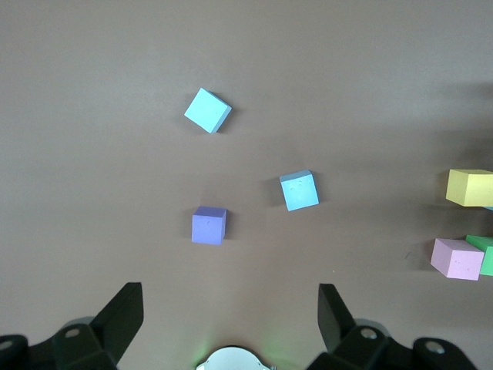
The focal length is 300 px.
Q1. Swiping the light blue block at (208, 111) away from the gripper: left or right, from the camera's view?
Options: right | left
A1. left

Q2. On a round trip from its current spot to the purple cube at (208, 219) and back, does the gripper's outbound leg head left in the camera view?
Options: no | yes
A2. yes

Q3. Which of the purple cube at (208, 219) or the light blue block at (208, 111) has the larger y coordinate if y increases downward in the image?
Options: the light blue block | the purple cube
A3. the purple cube

